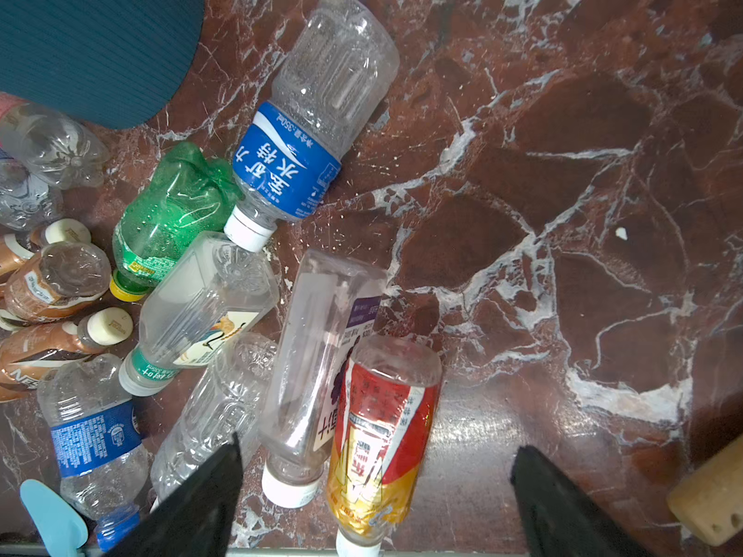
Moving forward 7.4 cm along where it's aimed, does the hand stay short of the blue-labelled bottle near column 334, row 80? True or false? true
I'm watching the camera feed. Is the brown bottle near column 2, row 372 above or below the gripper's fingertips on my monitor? above
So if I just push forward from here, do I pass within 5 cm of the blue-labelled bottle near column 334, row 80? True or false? false
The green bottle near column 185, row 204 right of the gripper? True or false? false
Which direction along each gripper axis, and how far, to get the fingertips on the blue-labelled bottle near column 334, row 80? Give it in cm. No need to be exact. left 2 cm / up 10 cm / forward 16 cm
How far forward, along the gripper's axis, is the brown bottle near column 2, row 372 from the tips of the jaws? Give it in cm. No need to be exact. 17 cm
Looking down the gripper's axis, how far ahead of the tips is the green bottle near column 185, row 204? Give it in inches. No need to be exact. 7 in
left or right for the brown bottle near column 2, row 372 left
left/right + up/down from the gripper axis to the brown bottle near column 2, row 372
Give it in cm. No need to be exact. left 35 cm / down 12 cm
